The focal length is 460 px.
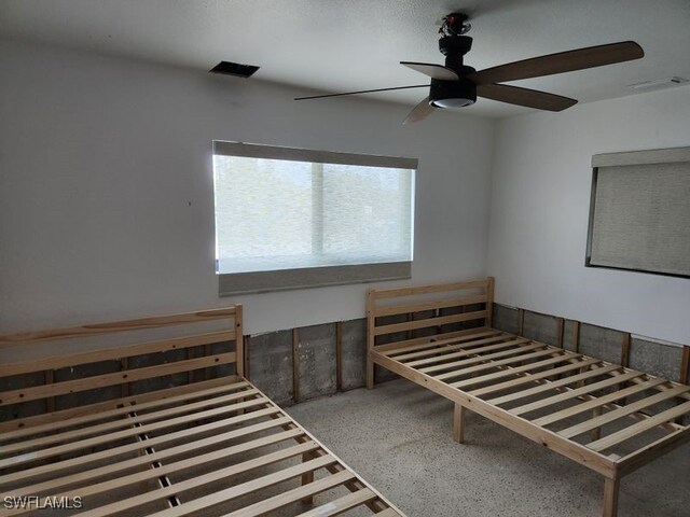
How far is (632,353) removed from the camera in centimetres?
324

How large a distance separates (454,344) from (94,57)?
3.13 meters

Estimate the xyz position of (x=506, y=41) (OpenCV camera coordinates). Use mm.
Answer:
(763, -1028, 2172)

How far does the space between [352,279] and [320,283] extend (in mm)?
273

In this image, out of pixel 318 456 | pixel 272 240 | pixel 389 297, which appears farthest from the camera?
pixel 389 297

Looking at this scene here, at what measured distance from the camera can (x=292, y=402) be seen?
130 inches

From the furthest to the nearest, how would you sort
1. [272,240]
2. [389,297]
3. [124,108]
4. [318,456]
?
[389,297], [272,240], [124,108], [318,456]

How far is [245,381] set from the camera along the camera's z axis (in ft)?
9.48

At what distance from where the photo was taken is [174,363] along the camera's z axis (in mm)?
2711

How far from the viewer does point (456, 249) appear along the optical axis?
4.05m

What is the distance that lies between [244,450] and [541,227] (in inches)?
115

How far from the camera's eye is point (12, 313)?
2.37 metres

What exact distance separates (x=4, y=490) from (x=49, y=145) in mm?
1688

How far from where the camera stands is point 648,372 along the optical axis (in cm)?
315

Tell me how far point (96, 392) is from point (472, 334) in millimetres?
2873

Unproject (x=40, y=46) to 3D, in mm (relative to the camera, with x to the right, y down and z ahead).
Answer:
(-1528, -1063, 2303)

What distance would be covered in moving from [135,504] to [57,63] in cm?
215

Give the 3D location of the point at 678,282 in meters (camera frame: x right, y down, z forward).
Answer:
(2.16, 0.16, 2.97)

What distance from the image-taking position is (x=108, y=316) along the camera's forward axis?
2.62 metres

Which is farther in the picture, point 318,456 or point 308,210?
point 308,210

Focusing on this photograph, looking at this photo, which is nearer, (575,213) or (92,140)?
(92,140)

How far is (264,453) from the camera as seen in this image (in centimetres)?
263
